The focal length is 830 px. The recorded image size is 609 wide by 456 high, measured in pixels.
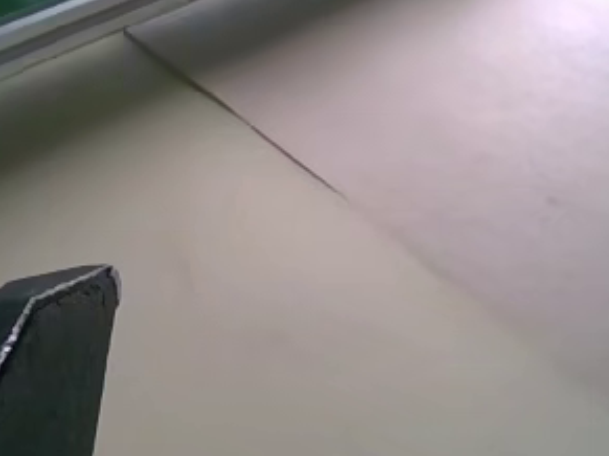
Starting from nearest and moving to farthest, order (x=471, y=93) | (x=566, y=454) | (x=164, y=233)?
(x=566, y=454) → (x=164, y=233) → (x=471, y=93)

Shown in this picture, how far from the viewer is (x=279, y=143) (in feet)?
1.191

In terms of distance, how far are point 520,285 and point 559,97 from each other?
0.137 metres

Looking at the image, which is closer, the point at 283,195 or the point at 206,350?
the point at 206,350

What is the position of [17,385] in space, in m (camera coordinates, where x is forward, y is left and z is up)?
(0.068, 0.024, -0.013)

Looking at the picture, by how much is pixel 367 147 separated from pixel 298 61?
7.9 cm

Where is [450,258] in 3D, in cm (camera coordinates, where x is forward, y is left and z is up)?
(30.5, -5.4, -1.1)

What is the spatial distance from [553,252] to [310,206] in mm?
94

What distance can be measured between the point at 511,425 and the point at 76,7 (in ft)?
0.720

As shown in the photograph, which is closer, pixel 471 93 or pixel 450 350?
pixel 450 350

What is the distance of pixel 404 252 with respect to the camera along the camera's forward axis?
308mm

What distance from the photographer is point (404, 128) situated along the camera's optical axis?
37.2 centimetres

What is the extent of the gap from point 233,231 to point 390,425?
10.6 centimetres

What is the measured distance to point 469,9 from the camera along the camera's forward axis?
0.460m

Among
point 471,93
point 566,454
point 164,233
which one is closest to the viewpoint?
point 566,454

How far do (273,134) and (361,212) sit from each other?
65mm

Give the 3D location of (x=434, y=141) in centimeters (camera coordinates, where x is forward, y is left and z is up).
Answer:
(36.4, -5.7, 3.8)

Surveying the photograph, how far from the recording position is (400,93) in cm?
39.4

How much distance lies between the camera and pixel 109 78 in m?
0.401

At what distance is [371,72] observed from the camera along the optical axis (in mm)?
410

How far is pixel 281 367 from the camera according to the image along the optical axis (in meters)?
0.264

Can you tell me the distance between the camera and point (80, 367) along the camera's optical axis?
88 millimetres

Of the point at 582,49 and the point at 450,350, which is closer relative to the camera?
the point at 450,350
